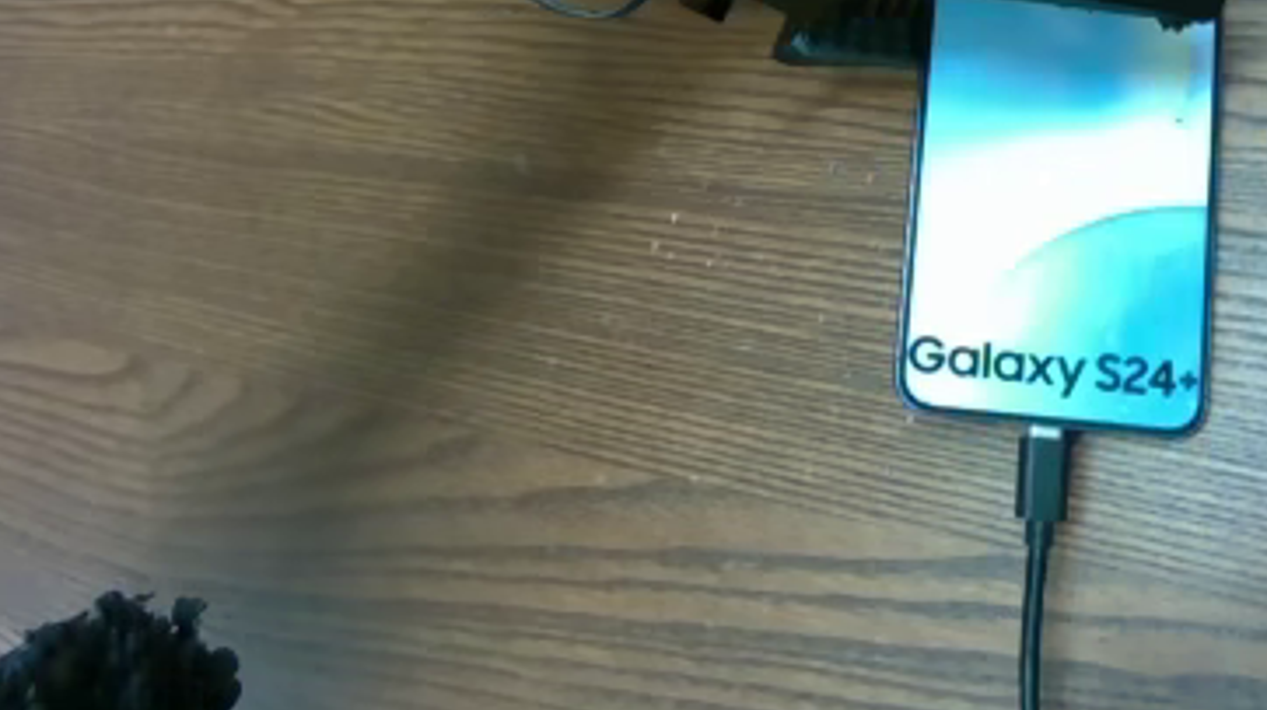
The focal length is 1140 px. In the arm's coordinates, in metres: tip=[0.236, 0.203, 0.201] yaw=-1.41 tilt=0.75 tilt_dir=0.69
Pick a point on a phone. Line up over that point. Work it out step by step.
Phone: at (1062, 166)
Where the gripper would land: (1114, 544)
Offset right in the image ~ -0.007 m
Offset up in the image ~ 0.096 m
Image right, in the arm's axes = (cos(yaw), sin(yaw)) = (cos(-1.41), sin(-1.41)) = (0.160, -0.987)
Image up, in the arm's axes = (-sin(yaw), cos(yaw)) = (0.987, 0.160)
Move = offset right * image right + offset up * image up = -0.007 * (0.160, -0.987) + 0.096 * (0.987, 0.160) = (0.094, 0.022) m
New position = tip + move = (0.236, 0.203) + (0.094, 0.022) = (0.330, 0.225) m
Distance to move = sqrt(0.094**2 + 0.022**2) = 0.097 m
Lined up before the move (within 0.02 m)? 0.097 >= 0.02, so no
